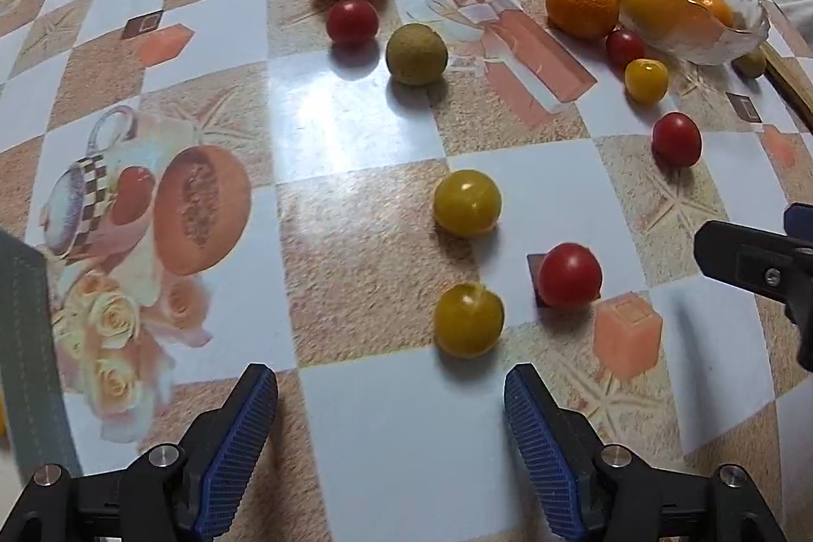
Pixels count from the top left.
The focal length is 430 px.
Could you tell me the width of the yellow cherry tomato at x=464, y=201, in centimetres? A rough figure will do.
2cm

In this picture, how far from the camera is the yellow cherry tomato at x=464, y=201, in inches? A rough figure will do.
5in

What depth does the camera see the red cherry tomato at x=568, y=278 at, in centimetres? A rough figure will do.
12cm

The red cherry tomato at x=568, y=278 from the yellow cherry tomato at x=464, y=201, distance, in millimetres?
40mm

